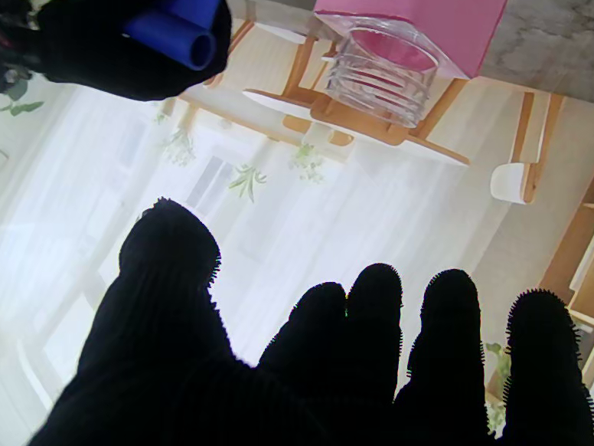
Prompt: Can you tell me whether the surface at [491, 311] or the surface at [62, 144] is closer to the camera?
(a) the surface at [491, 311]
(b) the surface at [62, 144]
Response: (a)

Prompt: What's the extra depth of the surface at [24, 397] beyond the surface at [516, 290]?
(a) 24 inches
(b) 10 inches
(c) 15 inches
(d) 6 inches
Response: (c)

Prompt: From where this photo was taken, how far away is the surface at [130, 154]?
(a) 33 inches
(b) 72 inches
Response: (a)

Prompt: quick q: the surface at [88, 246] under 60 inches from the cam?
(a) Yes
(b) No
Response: (a)

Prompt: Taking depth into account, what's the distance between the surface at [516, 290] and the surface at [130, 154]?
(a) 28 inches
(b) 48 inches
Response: (a)

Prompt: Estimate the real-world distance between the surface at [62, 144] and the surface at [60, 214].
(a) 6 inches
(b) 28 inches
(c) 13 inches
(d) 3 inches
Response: (a)

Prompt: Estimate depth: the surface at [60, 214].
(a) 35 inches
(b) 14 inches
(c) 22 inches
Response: (a)

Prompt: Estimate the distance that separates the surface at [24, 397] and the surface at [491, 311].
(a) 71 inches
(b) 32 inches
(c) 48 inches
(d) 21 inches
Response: (b)

